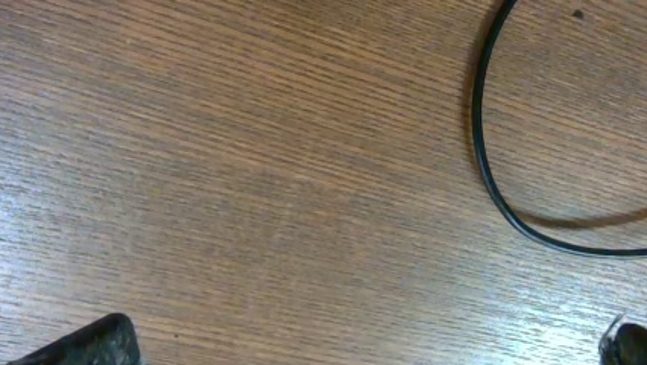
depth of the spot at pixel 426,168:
167 mm
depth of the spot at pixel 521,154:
165 mm
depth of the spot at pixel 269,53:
157 mm
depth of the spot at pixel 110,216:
173 mm
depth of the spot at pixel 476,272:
178 mm
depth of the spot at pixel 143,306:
182 mm
